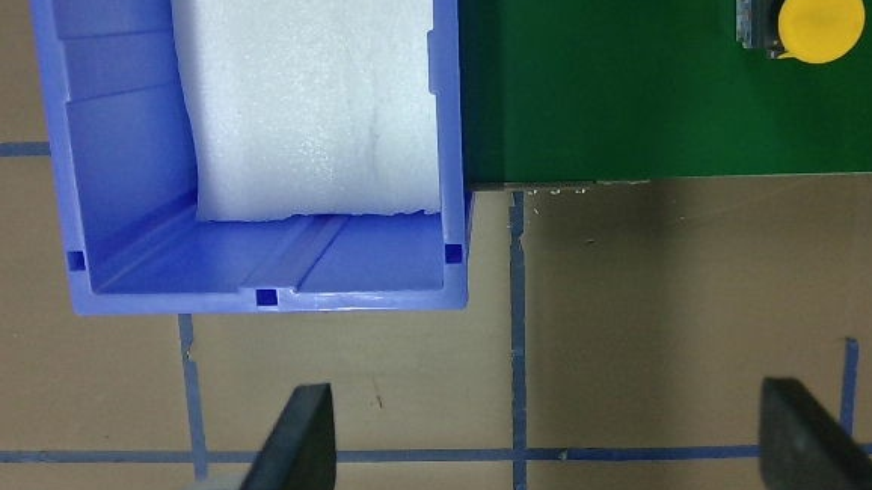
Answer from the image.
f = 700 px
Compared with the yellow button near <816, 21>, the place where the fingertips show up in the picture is lower.
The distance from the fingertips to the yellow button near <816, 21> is 25 centimeters.
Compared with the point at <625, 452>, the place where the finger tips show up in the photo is higher.
